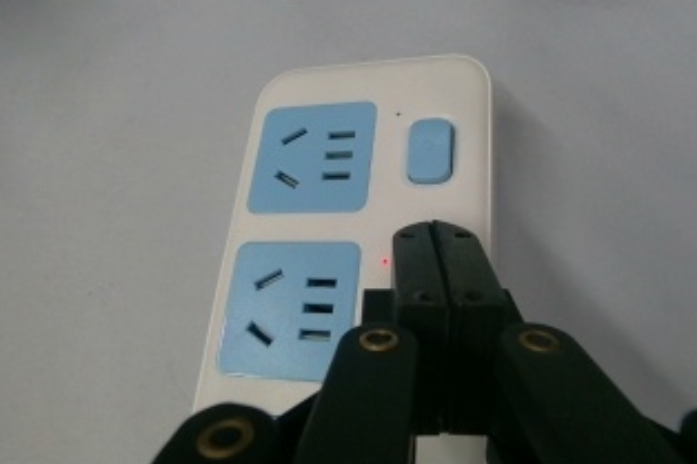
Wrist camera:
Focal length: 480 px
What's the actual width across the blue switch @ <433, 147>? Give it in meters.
0.011
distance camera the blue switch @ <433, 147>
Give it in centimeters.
12.3
